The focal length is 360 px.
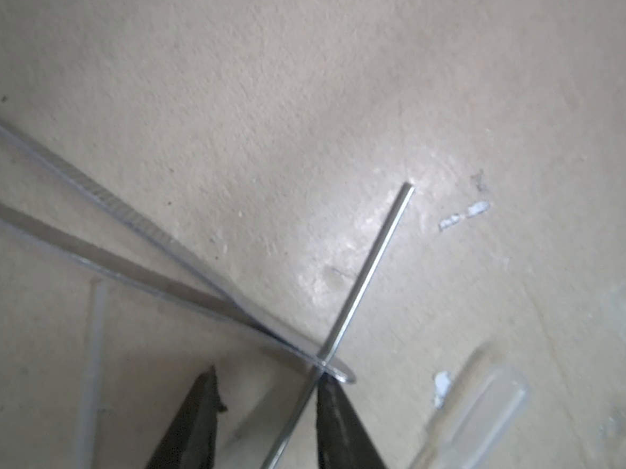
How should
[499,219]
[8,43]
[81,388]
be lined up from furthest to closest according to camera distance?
[499,219]
[81,388]
[8,43]

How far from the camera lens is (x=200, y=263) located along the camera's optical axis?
9.2 cm

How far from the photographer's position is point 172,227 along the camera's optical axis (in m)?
0.09

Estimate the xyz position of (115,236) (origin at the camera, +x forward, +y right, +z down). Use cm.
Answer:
(8.4, -4.9, 0.0)

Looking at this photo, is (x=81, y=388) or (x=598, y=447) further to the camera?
(x=598, y=447)

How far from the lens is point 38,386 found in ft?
0.29

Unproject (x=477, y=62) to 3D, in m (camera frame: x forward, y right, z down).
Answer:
(0.101, 0.045, -0.045)

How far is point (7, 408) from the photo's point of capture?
0.284 feet

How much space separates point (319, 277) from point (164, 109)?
5.8cm

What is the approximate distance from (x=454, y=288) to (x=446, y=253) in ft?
0.03

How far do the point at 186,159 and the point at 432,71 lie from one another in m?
0.07

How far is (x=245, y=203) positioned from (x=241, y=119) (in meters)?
0.02

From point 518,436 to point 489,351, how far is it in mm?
30

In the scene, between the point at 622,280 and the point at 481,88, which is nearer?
the point at 481,88

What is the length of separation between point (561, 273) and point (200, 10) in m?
0.13

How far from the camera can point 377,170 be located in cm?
10.0

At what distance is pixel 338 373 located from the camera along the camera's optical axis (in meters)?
0.11

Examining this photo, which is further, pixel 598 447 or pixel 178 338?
pixel 598 447

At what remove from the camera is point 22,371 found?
0.280ft

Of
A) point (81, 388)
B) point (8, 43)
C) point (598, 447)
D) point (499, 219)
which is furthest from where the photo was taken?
point (598, 447)

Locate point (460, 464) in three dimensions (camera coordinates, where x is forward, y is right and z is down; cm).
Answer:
(12.8, 4.5, 6.6)

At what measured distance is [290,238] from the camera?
0.318ft

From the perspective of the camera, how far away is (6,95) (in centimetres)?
7.1
